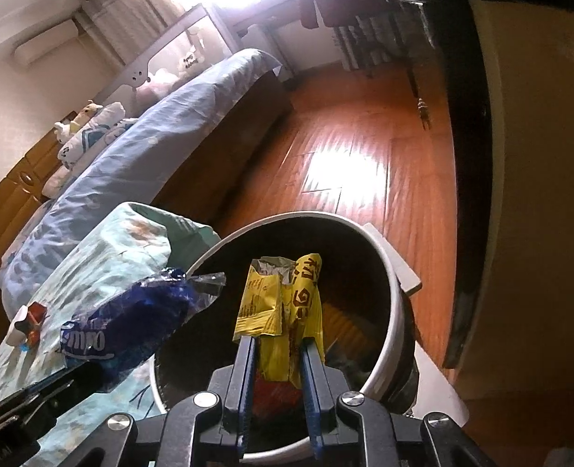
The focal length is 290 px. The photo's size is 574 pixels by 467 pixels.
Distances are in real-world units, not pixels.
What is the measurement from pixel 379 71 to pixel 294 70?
2.830 ft

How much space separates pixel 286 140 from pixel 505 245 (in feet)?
4.796

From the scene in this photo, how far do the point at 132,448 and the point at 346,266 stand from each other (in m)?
0.212

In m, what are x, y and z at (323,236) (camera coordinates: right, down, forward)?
(0.031, 0.002, 0.244)

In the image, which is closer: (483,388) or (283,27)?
(483,388)

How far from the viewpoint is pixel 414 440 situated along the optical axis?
0.187 feet

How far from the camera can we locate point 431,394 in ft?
0.957

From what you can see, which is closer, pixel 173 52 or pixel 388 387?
pixel 388 387

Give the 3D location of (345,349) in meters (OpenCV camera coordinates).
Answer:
(0.051, 0.099, 0.230)

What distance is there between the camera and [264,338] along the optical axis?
0.108m

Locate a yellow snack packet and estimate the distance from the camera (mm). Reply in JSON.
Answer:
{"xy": [282, 319], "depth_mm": 111}

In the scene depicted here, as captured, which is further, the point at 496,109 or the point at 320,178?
the point at 320,178

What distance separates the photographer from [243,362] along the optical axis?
0.094 metres

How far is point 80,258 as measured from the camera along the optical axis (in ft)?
1.210

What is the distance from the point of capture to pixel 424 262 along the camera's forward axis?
0.663 m

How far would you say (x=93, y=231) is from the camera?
41.8cm

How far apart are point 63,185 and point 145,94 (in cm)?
108.6

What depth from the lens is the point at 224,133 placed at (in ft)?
4.013
